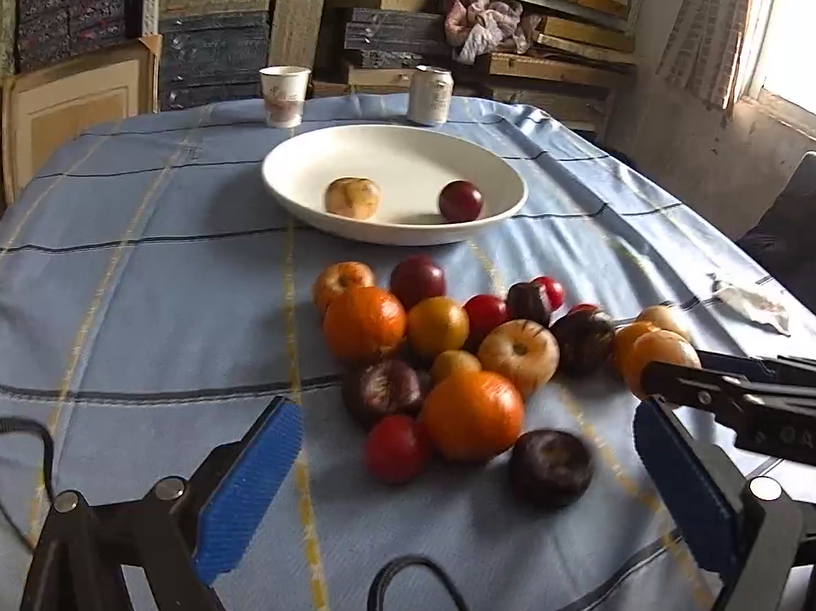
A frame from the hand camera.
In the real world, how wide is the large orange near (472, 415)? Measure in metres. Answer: 0.046 metres
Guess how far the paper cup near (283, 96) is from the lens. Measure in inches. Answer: 19.9 inches
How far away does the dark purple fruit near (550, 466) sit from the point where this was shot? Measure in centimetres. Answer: 17.6 centimetres
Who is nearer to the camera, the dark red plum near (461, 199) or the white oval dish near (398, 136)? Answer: The dark red plum
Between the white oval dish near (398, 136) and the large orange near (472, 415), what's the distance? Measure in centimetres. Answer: 39.7 centimetres
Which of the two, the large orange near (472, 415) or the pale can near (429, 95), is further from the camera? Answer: The pale can
